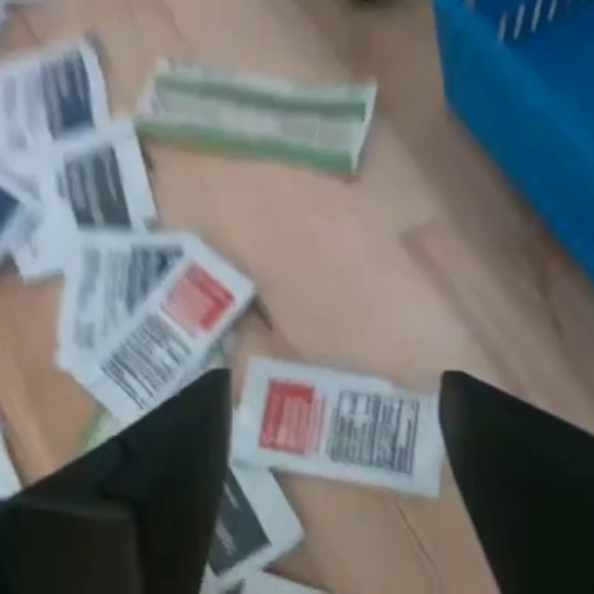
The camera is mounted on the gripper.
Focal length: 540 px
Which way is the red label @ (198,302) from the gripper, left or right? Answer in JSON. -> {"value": "left"}
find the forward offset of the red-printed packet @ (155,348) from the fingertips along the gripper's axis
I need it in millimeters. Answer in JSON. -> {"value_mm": 65}
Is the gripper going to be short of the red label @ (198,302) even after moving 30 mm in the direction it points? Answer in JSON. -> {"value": true}
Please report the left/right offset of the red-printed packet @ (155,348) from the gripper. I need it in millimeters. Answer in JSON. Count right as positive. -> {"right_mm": -53}
